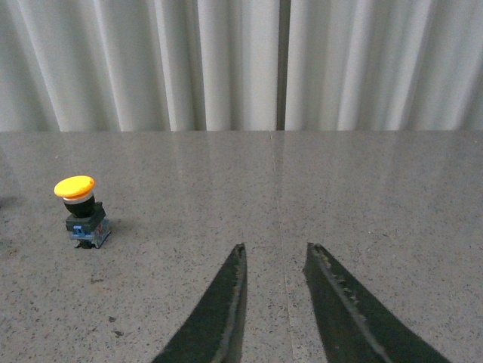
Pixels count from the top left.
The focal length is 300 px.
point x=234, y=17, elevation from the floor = 0.22 m
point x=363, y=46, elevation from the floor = 0.17 m
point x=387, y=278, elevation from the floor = 0.00 m
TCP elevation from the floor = 0.16 m
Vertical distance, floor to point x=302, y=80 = 0.10 m
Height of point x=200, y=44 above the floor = 0.17 m
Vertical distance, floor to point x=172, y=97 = 0.07 m
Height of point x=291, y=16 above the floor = 0.22 m
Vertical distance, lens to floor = 0.23 m
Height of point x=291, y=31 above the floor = 0.19 m
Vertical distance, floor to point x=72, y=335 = 0.00 m
